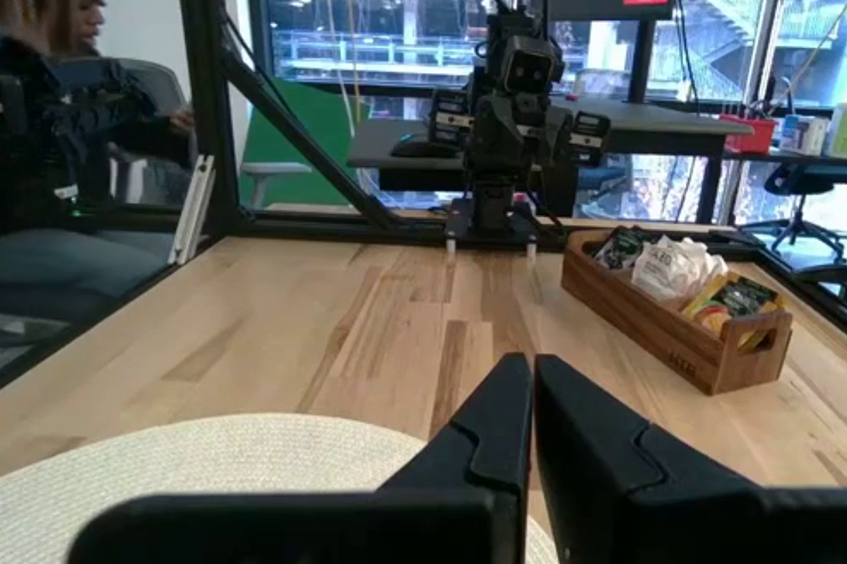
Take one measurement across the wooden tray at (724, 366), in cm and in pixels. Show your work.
True size ≈ 23.5 cm
Edges: (563, 269), (781, 368)
Size in the image = √((781 − 563)² + (368 − 269)²) = 239 px
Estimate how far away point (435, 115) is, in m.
0.560
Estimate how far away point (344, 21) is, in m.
3.255
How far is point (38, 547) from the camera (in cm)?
27.5
